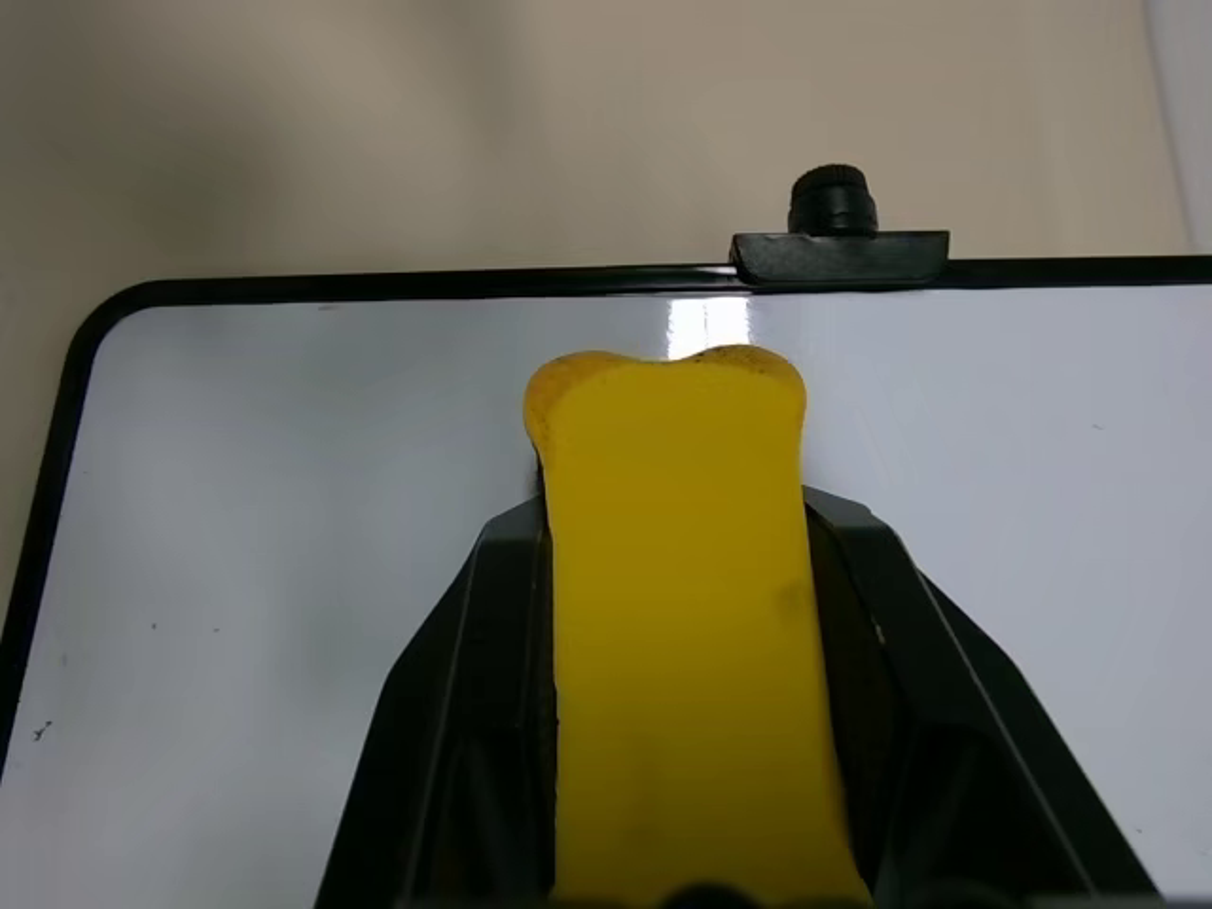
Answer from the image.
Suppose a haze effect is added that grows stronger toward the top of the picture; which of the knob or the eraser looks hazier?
the knob

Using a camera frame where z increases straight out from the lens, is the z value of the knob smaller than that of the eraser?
no

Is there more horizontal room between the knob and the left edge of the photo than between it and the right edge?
yes

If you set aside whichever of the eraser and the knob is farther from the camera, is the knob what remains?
no

